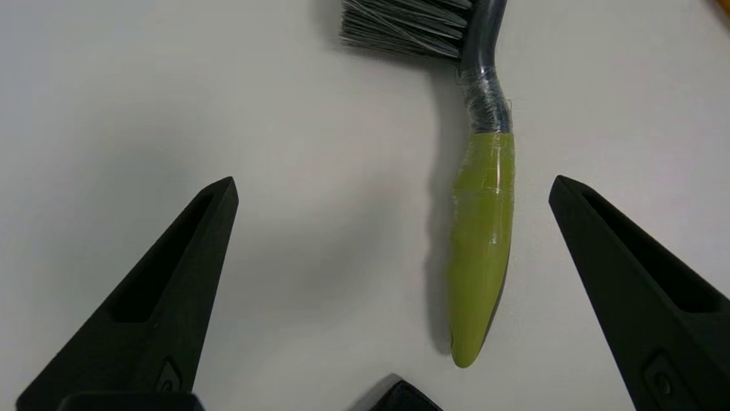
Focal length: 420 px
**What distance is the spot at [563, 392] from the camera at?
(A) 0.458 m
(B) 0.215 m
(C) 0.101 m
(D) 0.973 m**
B

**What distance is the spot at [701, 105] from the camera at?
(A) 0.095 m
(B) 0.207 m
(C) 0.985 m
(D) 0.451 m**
B

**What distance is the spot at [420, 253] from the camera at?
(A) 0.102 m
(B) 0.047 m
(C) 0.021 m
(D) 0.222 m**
D

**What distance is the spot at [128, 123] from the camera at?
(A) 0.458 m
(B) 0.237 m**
B

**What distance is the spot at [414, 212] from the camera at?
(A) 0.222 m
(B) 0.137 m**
A

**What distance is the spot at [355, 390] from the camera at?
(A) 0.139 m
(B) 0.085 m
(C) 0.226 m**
C

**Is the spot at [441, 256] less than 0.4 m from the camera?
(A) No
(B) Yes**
B

